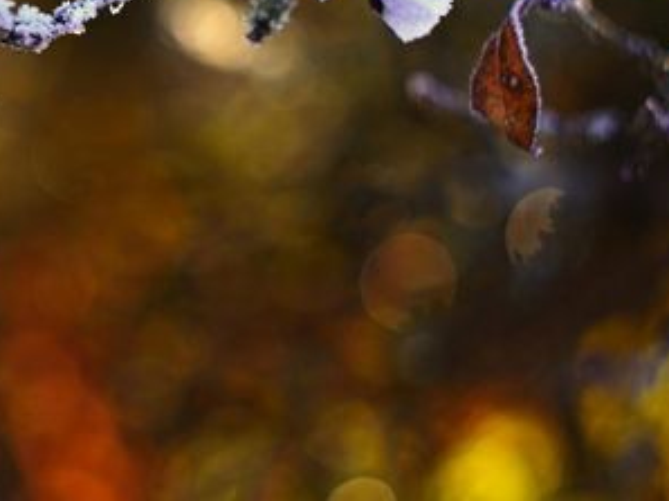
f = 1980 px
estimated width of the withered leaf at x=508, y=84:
1 centimetre.
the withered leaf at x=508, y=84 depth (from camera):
31 centimetres.
